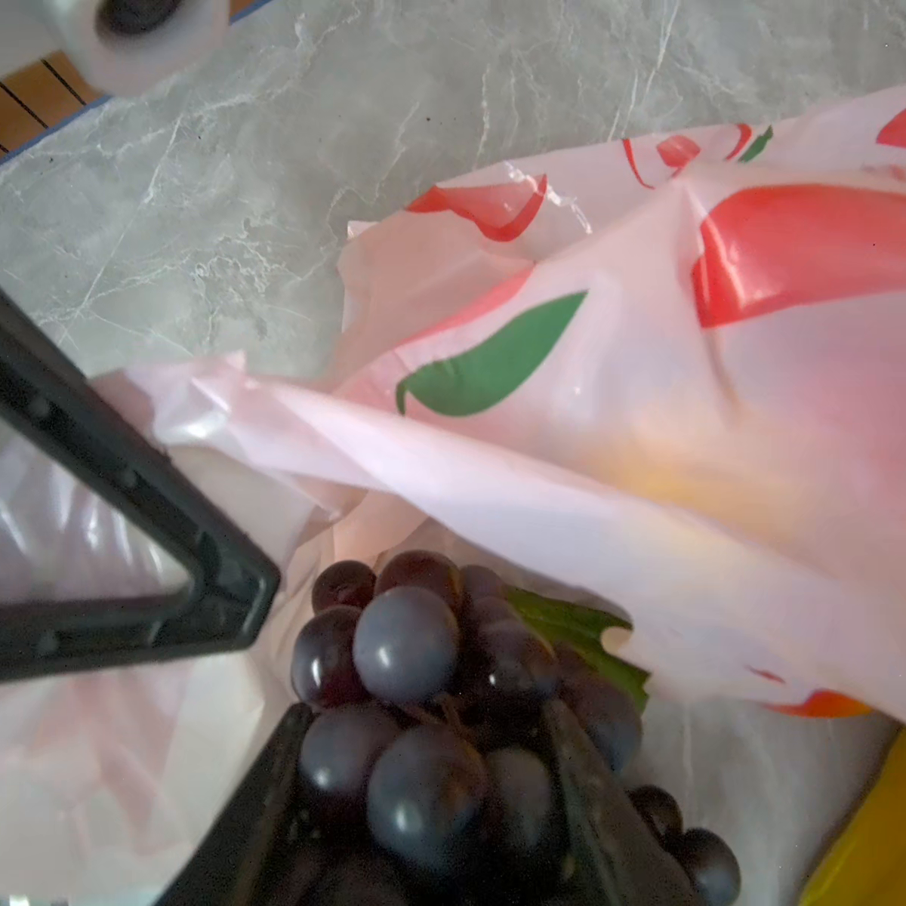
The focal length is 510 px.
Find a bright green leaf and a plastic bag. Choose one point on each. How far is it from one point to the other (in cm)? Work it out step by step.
Bright green leaf: at (516, 347), depth: about 9.7 cm
Plastic bag: at (773, 375), depth: about 8.9 cm
Gap across the image: about 4.4 cm
Depth gap = 9.7 - 8.9 = 0.8 cm
Total distance = sqrt(gap across the image^2 + depth gap^2) = sqrt(4.4^2 + 0.8^2) = 4.5 cm
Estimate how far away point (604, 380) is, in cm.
9.2
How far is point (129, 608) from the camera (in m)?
0.084
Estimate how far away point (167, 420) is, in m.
0.089
